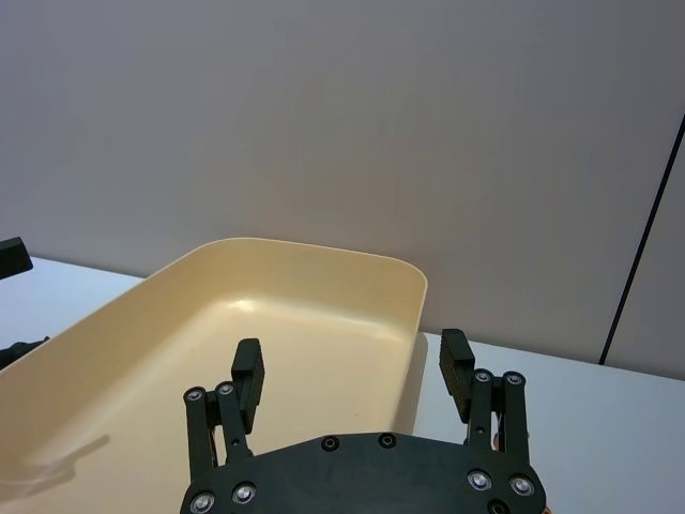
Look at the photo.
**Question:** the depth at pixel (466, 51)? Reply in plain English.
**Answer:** 13.3 in, roughly.

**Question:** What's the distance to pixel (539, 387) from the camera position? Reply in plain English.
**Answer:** 15.1 in or so.

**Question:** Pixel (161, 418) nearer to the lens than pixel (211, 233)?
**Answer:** yes

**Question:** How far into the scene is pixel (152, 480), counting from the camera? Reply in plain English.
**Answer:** About 11.4 in from the camera.

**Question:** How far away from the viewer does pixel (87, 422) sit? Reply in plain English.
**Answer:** Around 12.7 in.

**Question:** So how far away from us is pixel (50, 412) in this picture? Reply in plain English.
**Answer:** 11.8 in, roughly.

